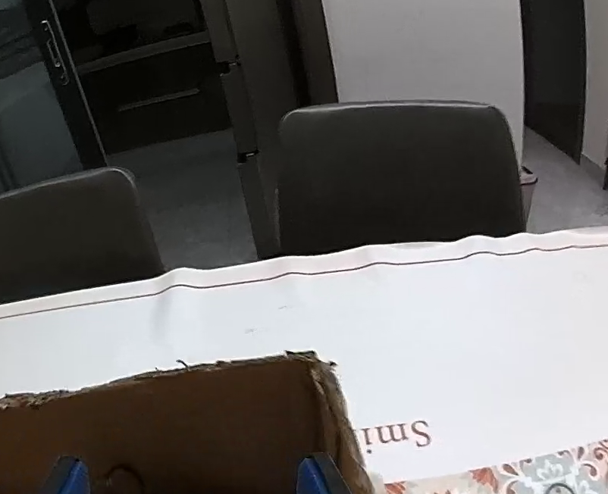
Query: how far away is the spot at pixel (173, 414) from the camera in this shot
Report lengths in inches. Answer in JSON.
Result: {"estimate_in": 7.9}
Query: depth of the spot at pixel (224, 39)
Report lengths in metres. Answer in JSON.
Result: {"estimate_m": 1.363}
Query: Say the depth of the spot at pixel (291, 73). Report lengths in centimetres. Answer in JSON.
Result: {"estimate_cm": 141.7}
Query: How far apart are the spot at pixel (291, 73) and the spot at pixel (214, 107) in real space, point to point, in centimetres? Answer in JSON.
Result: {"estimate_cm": 182.5}
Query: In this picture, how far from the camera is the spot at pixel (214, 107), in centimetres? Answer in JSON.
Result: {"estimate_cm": 310.4}
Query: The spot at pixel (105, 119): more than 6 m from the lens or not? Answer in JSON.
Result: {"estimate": false}
